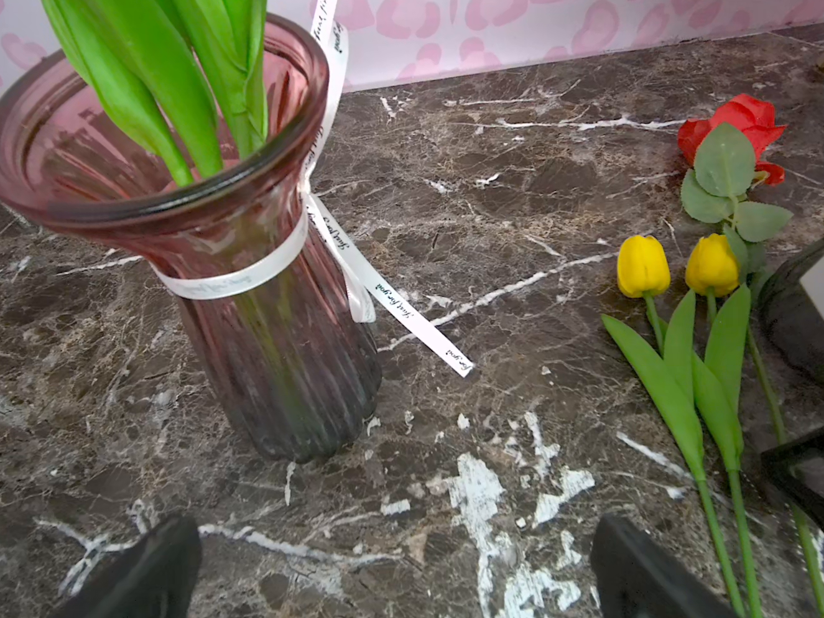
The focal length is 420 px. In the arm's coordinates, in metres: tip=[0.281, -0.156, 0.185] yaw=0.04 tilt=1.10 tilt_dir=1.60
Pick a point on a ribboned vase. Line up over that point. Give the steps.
Ribboned vase: at (263, 290)
Going straight down, the gripper lands at: (390, 589)
Gap right in the image ≈ -0.048 m
Gap up in the image ≈ 0.079 m
Image right, in the arm's axes = (cos(yaw), sin(yaw)) = (cos(0.04), sin(0.04)) = (0.999, 0.040)
Image up, in the arm's axes = (-sin(yaw), cos(yaw)) = (-0.040, 0.999)
Move = gap right × image right + gap up × image up = -0.048 × (0.999, 0.040) + 0.079 × (-0.040, 0.999) = (-0.051, 0.077) m
Target = tip + move = (0.281, -0.156) + (-0.051, 0.077) = (0.230, -0.079) m
Distance to move = √((-0.051)² + 0.077²) = 0.092 m
Lined up to begin with (within 0.02 m)? 0.092 ≥ 0.02, so no
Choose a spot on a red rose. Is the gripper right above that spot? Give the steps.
Red rose: at (734, 122)
Going straight down, the gripper lands at: (390, 589)
Gap right in the image ≈ 0.296 m
Gap up in the image ≈ 0.309 m
Image right, in the arm's axes = (cos(yaw), sin(yaw)) = (cos(0.04), sin(0.04)) = (0.999, 0.040)
Image up, in the arm's axes = (-sin(yaw), cos(yaw)) = (-0.040, 0.999)
Move = gap right × image right + gap up × image up = 0.296 × (0.999, 0.040) + 0.309 × (-0.040, 0.999) = (0.283, 0.321) m
Target = tip + move = (0.281, -0.156) + (0.283, 0.321) = (0.564, 0.165) m
Distance to move = √(0.283² + 0.321²) = 0.428 m
Lined up (within 0.02 m)? 0.428 ≥ 0.02, so no
